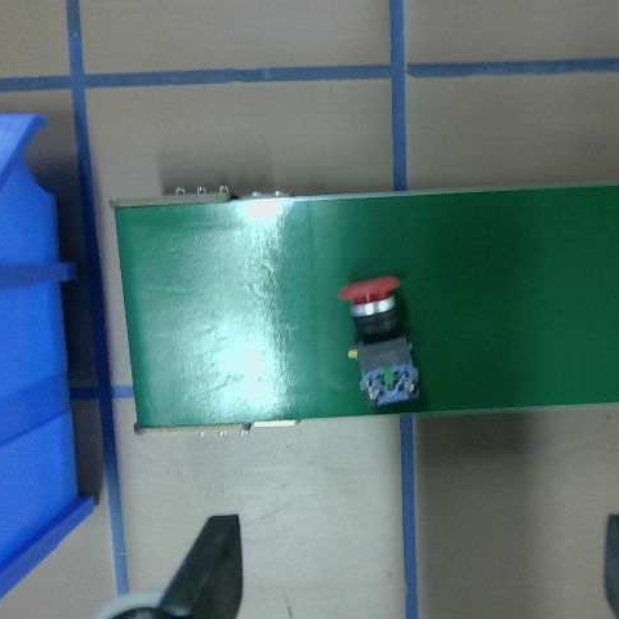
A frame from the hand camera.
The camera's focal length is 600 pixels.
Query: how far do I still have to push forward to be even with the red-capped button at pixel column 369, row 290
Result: 0.232 metres forward.
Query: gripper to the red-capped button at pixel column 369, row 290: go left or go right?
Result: I'm going with left.
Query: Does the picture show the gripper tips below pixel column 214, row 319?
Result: Yes.
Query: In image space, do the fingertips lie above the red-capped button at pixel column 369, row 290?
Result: No.
